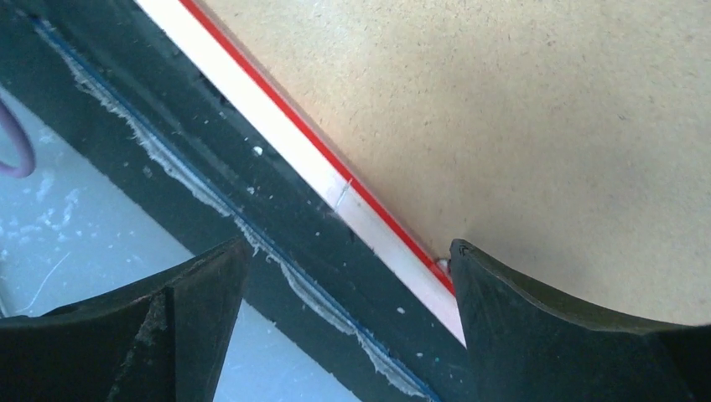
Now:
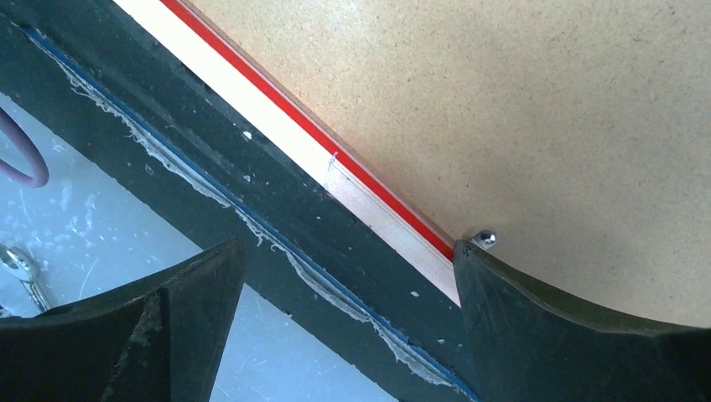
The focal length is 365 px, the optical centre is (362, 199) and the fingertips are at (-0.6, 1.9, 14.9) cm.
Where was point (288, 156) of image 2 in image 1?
[297, 174]
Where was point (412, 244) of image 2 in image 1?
[407, 266]
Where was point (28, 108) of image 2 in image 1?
[20, 96]
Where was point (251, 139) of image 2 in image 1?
[262, 154]
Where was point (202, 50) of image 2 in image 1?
[227, 66]
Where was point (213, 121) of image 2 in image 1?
[224, 133]
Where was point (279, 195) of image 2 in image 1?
[281, 209]
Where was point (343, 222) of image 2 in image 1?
[341, 240]
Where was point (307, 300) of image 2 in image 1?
[294, 309]
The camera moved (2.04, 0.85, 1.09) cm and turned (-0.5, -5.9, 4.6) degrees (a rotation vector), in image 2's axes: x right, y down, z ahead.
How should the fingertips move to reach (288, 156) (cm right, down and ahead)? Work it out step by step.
In image 1: (297, 174)
Lens distortion: small
Without the rotation = (297, 174) rotated by (0.5, 5.9, -4.6) degrees = (333, 175)
Parallax in x = 333 − 288 = 45 px
Pixels from centre = 333 − 362 = -29 px
Depth = (focal length × move right − pixels from centre × move ahead) / parallax = (365 × 2.04 − (-29) × 1.09) / 45 = (744.6 − (-31.61)) / 45 = 776.21 / 45 = 17.2 cm
Right of the camera = (x − centre x) × depth / focal length = (288 − 362) × 17.2 / 365 = -3.5 cm
Down from the camera = (y − centre y) × depth / focal length = (156 − 199) × 17.2 / 365 = -2.0 cm
From the fingertips = (right, down, depth) − fingertips = (-3.5, -2.0, 17.2) − (-0.6, 1.9, 14.9) = (-2.9, -3.9, 2.3) cm
Between the fingers? no
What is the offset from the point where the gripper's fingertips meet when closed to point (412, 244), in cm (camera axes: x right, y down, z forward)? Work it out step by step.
In image 1: (407, 266)
Lens distortion: small
Without the rotation = (407, 266) rotated by (0.5, 5.9, -4.6) degrees = (451, 259)
Parallax in x = 451 − 412 = 39 px
Pixels from centre = 451 − 362 = 89 px
Depth = (focal length × move right − pixels from centre × move ahead) / parallax = (365 × 2.04 − 89 × 1.09) / 39 = (744.6 − 97.01) / 39 = 647.59 / 39 = 16.6 cm
Right of the camera = (x − centre x) × depth / focal length = (412 − 362) × 16.6 / 365 = 2.3 cm
Down from the camera = (y − centre y) × depth / focal length = (244 − 199) × 16.6 / 365 = 2.0 cm
From the fingertips = (right, down, depth) − fingertips = (2.3, 2.0, 16.6) − (-0.6, 1.9, 14.9) = (2.9, 0.1, 1.7) cm
Between the fingers? maybe
